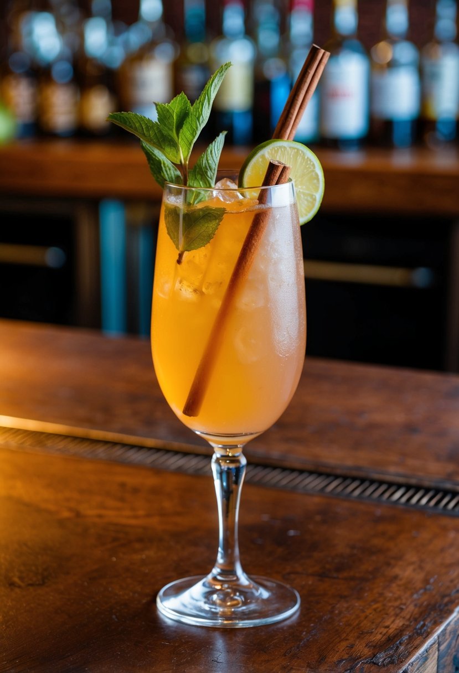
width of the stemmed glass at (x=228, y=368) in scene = 0.067 metres.
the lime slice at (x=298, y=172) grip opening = 0.039 metres.
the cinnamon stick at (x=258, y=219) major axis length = 0.176 metres.
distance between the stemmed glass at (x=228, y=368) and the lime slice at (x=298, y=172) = 0.103 metres.
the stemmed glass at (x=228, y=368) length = 0.204 metres.
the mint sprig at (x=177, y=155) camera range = 0.680 metres.
